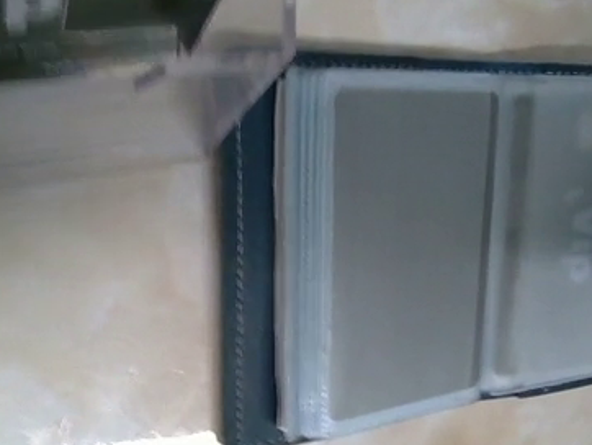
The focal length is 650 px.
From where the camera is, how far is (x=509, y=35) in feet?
0.646

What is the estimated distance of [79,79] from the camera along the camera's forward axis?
0.448ft

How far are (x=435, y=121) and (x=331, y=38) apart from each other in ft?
0.113

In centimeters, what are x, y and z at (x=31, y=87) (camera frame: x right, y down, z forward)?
(-5.5, -2.8, 13.2)

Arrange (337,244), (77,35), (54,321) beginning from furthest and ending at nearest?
1. (337,244)
2. (54,321)
3. (77,35)

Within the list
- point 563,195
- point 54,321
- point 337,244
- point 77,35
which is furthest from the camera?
point 563,195

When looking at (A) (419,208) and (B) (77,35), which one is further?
(A) (419,208)

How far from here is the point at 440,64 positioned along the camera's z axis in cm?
17.8

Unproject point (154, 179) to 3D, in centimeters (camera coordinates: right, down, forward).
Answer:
(-3.3, -1.0, 15.0)

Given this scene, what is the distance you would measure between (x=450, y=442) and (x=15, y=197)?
0.504 ft

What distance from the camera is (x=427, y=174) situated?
0.174 metres

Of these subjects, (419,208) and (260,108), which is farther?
(419,208)

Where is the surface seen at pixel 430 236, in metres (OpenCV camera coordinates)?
(0.036, 0.004, 0.177)

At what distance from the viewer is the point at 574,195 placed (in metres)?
0.201

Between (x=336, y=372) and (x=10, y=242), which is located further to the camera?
(x=336, y=372)

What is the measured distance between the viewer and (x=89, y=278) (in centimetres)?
14.5

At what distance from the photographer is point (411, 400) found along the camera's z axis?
0.182m

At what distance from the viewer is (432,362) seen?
0.184 metres

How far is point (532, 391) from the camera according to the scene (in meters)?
0.215

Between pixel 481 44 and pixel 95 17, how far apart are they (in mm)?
119

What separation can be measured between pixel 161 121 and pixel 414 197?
0.069 metres

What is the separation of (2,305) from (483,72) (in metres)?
0.136

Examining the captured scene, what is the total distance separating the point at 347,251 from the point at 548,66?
0.085 meters
